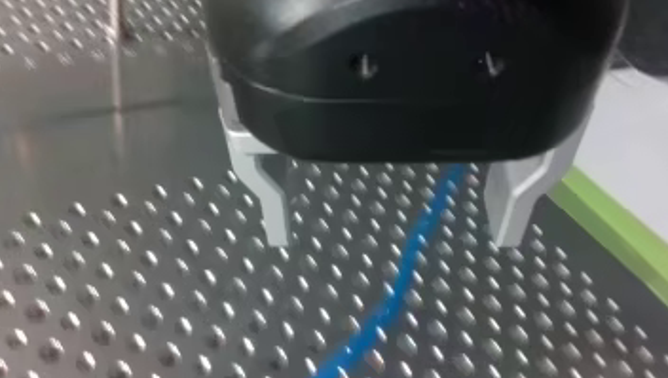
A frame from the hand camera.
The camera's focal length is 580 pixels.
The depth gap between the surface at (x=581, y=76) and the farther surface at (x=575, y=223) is 0.287m.
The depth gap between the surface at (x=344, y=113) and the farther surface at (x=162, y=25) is 0.333m.
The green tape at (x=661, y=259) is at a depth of 0.363m.
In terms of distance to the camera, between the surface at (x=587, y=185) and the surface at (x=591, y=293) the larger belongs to the surface at (x=587, y=185).
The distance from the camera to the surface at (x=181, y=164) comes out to 0.323m.
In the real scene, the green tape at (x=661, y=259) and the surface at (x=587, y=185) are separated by 0.069m, point to point.
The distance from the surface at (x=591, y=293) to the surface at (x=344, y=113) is 0.289m.
